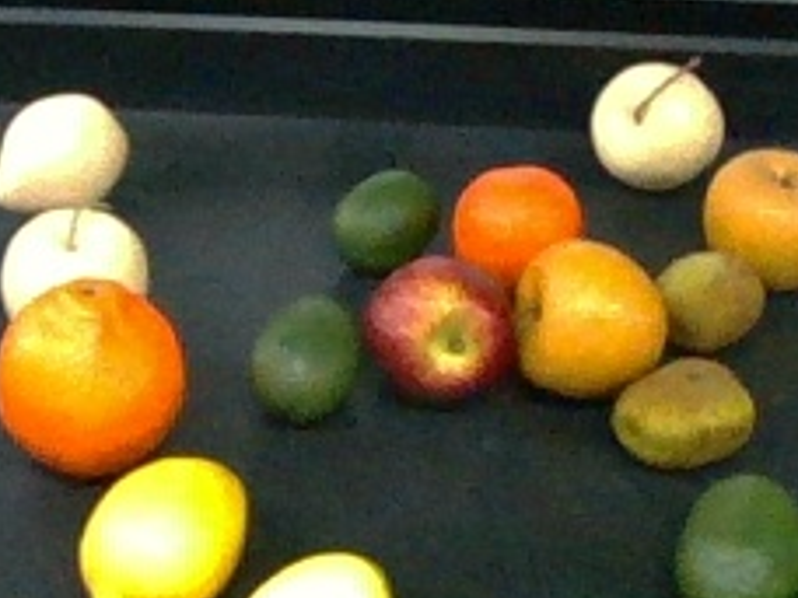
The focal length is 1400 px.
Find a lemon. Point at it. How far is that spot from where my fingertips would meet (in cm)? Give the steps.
Where the fingertips would meet: pixel (435, 529), depth ≈ 10.0 cm
Lemon: pixel (166, 529), depth ≈ 61.4 cm
Forward = object depth - fingertip depth = 61.4 - 10.0 = 51.4 cm
Right of the fingertips ≈ -7.8 cm
Down from the fingertips ≈ 11.6 cm
Total distance = √(forward² + right² + down²) = √(51.4² + (-7.8)² + 11.6²) = 53.3 cm
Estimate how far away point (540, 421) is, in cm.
75.9
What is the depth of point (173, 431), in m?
0.753
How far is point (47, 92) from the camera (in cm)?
107.7
